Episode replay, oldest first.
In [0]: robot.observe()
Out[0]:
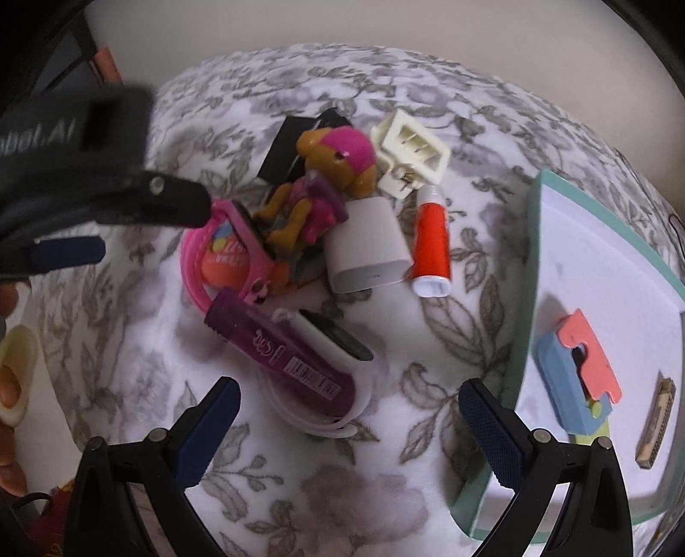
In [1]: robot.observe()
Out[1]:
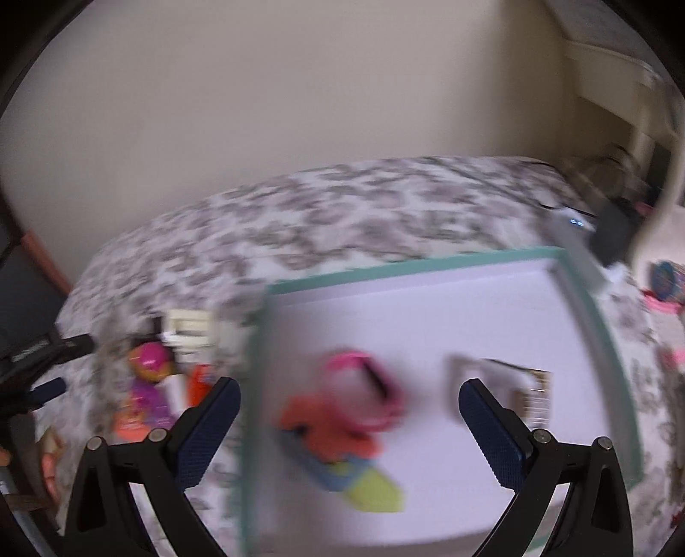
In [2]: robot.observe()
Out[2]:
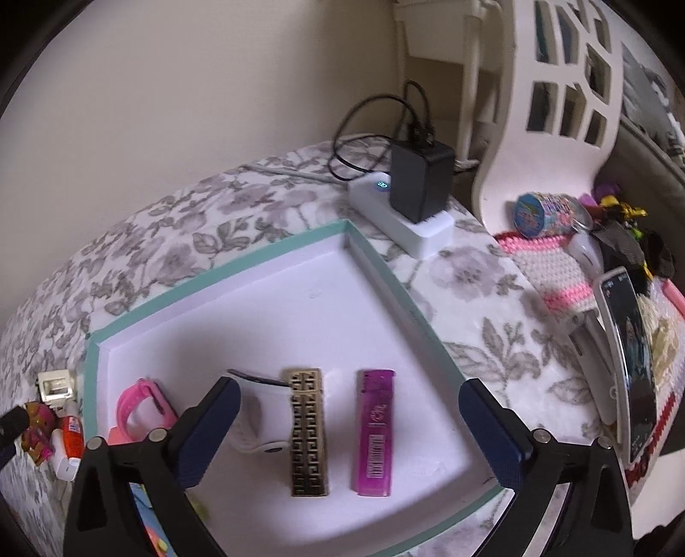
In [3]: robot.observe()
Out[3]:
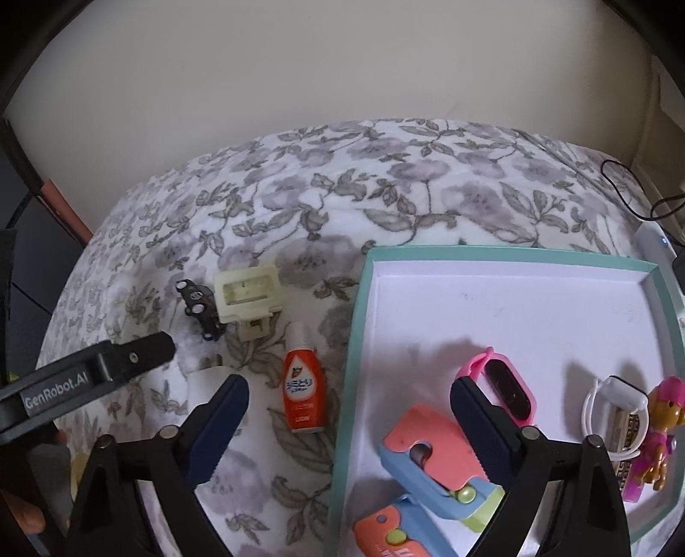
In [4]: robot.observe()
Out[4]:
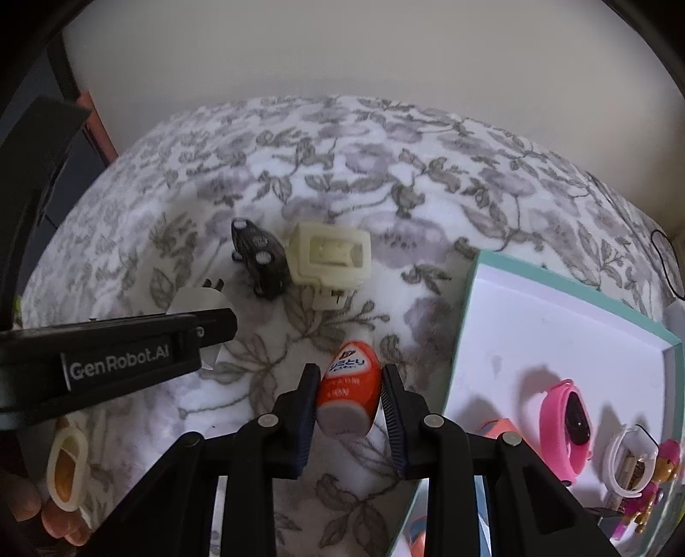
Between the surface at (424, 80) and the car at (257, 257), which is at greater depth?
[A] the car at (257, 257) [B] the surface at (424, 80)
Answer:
[B] the surface at (424, 80)
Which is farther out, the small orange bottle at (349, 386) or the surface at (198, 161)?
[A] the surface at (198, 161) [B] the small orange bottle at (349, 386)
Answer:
[A] the surface at (198, 161)
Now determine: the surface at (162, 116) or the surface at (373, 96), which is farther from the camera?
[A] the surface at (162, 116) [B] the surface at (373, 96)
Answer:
[A] the surface at (162, 116)
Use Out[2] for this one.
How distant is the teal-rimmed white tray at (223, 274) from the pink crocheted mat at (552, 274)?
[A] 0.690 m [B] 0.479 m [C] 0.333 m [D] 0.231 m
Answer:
[C] 0.333 m
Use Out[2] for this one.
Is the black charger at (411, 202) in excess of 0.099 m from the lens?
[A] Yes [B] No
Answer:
[A] Yes
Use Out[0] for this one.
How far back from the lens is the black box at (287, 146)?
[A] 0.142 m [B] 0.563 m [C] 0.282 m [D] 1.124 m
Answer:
[A] 0.142 m
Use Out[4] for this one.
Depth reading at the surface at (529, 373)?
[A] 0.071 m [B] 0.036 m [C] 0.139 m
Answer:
[C] 0.139 m
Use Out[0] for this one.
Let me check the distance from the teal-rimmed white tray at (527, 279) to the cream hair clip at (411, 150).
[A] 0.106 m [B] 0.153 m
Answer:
[A] 0.106 m
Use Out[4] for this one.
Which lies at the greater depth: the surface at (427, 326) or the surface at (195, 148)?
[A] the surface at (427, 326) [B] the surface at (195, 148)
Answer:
[B] the surface at (195, 148)
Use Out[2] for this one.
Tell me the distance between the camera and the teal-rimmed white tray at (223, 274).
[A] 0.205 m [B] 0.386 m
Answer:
[A] 0.205 m
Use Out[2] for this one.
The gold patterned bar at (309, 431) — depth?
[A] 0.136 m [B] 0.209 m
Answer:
[A] 0.136 m
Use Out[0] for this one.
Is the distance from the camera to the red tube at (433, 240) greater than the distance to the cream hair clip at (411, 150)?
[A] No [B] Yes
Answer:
[A] No
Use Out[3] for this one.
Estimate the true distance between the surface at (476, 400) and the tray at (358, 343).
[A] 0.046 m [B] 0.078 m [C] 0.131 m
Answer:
[B] 0.078 m
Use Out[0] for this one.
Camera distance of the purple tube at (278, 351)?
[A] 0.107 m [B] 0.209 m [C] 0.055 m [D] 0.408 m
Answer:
[A] 0.107 m
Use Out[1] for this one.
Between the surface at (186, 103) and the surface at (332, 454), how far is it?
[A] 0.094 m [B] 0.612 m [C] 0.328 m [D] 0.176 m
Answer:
[B] 0.612 m
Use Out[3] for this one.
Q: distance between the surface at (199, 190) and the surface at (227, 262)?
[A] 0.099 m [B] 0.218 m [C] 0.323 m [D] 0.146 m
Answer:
[B] 0.218 m
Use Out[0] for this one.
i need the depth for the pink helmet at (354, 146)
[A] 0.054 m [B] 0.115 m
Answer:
[B] 0.115 m
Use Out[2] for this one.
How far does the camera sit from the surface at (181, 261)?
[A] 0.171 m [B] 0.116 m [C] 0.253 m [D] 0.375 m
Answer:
[C] 0.253 m
